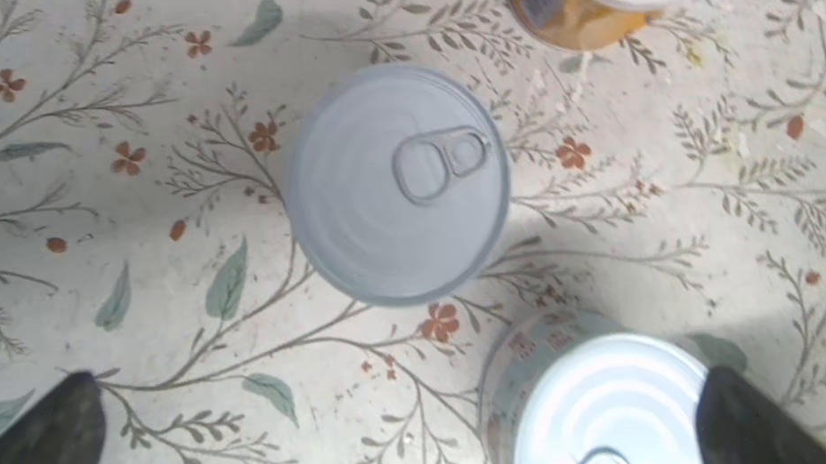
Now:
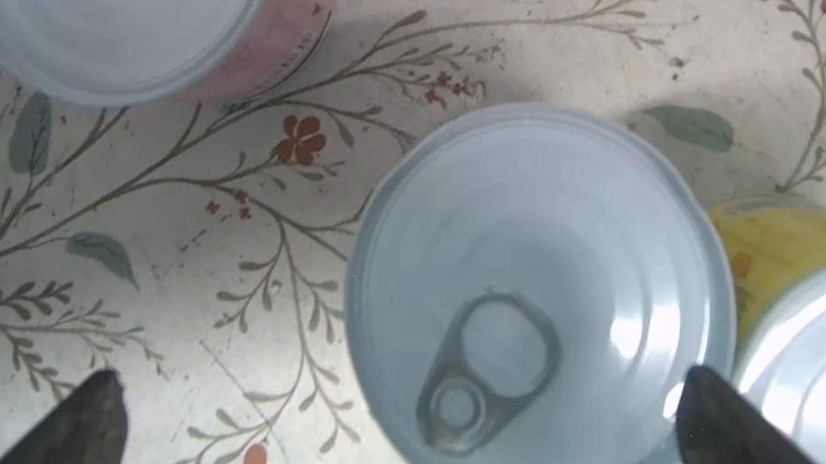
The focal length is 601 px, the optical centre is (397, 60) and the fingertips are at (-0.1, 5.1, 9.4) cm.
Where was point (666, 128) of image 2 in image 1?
[701, 350]
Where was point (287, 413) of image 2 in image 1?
out of view
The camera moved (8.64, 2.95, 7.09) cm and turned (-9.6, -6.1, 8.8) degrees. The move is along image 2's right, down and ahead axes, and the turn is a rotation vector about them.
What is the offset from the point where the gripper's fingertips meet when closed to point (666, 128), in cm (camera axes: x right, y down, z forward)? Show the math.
In image 1: (701, 350)
Lens distortion: small
Without the rotation = (701, 350) rotated by (9.6, 6.1, -8.8) degrees = (799, 195)
Disparity in x = 799 − 666 = 133 px
Pixels from centre = 799 − 397 = 402 px
Depth = (focal length × move right − pixels from centre × move ahead) ÷ disparity = (601 × 8.64 − 402 × 7.09) ÷ 133 = (5192.64 − 2850.18) ÷ 133 = 2342.46 ÷ 133 = 17.6 cm
Right of the camera = (x − centre x) × depth ÷ focal length = (666 − 397) × 17.6 ÷ 601 = 7.9 cm
Down from the camera = (y − centre y) × depth ÷ focal length = (128 − 60) × 17.6 ÷ 601 = 2.0 cm
Offset = (right, down, depth) − fingertips = (7.9, 2.0, 17.6) − (-0.1, 5.1, 9.4) = (8.0, -3.1, 8.2) cm
Between the fingers? no
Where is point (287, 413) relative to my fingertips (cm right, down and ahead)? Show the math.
In image 1: out of view, so can't triangulate
Depth by eye ≈ 18.2 cm
Right of the camera ≈ -3.3 cm
Down from the camera ≈ 10.0 cm
Offset = (right, down, depth) − fingertips = (-3.3, 10.0, 18.2) − (-0.1, 5.1, 9.4) = (-3.2, 4.9, 8.8) cm
Between the fingers? no
